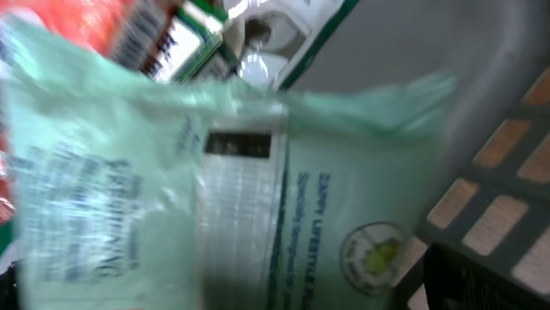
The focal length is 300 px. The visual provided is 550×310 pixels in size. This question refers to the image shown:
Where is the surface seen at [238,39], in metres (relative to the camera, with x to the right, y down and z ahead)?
(-0.016, -0.051, 0.133)

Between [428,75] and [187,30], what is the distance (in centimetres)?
12.1

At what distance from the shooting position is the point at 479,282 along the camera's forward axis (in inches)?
2.91

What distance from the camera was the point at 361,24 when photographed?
0.151 metres

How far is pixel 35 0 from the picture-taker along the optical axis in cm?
10.3

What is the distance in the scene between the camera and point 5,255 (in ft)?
0.442

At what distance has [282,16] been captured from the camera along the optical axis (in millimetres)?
136

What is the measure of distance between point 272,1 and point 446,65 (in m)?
0.095

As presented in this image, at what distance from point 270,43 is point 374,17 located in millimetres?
56

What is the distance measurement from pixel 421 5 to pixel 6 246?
22.8cm

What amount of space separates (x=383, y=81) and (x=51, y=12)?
0.145m

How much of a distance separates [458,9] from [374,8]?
0.043 metres

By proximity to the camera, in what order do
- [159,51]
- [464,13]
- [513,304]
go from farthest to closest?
[464,13] > [159,51] > [513,304]

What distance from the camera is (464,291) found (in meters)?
0.074

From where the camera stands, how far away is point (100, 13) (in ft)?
0.340

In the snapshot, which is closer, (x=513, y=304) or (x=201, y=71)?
(x=513, y=304)

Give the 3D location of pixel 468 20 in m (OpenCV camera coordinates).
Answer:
(0.097, -0.068, 0.153)

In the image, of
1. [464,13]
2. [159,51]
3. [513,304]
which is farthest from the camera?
[464,13]

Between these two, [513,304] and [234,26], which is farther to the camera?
[234,26]

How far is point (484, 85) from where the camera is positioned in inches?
6.12

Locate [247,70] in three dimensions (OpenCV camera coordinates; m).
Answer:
(-0.013, -0.039, 0.139)

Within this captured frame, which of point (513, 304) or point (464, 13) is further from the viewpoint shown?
point (464, 13)

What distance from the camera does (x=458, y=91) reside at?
0.517 feet
